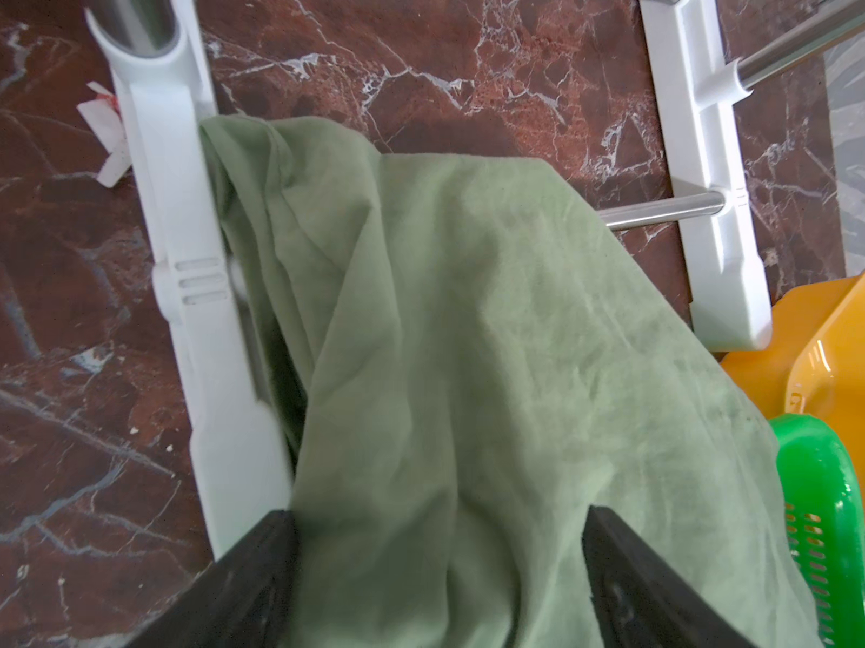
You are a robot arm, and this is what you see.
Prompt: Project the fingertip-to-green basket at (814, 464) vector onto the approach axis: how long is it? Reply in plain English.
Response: Approximately 10.0 cm.

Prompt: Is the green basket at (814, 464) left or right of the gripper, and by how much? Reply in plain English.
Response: About 23.2 cm to the right.

